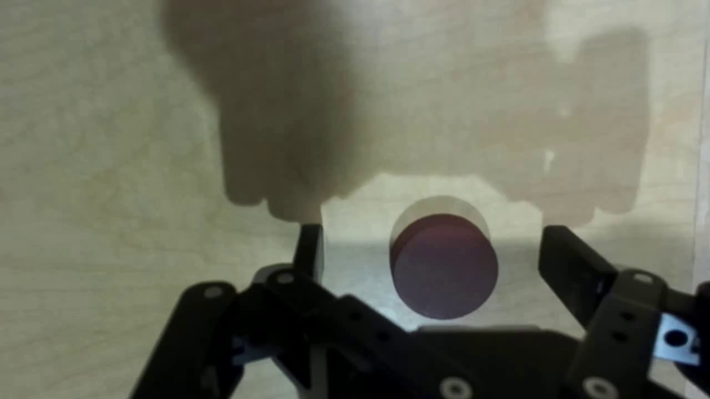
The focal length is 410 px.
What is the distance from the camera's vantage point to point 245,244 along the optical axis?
16.2cm

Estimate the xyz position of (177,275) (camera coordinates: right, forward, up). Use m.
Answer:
(-0.073, 0.165, -0.030)

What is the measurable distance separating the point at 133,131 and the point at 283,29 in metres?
0.067

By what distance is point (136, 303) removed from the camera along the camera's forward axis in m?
0.169

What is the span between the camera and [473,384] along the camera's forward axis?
0.071 m

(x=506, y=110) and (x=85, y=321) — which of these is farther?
(x=85, y=321)

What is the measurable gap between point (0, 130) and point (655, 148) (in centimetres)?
24.3

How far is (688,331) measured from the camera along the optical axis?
0.112 metres

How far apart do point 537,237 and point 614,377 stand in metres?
0.093

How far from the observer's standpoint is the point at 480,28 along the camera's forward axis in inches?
5.55

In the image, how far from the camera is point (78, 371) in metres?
0.177

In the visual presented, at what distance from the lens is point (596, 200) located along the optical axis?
0.512 ft

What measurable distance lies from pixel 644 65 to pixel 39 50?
21.4 centimetres

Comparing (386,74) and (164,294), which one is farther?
(164,294)

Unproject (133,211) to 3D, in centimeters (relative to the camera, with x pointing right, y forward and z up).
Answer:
(-8.7, 15.8, -0.4)

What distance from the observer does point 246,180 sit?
0.509ft

